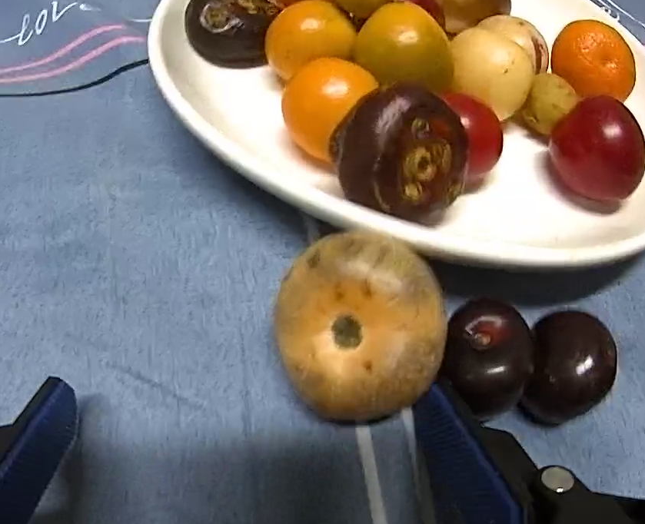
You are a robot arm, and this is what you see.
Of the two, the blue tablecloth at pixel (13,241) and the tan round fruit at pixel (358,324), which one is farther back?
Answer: the blue tablecloth
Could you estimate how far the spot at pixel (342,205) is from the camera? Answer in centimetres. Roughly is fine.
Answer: roughly 12 cm
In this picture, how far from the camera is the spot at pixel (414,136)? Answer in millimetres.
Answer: roughly 125 mm
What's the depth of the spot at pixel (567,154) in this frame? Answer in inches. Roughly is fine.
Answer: roughly 6 in
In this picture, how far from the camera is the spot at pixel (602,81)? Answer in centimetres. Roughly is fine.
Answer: roughly 18 cm
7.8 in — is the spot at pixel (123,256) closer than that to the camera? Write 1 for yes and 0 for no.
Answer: 1
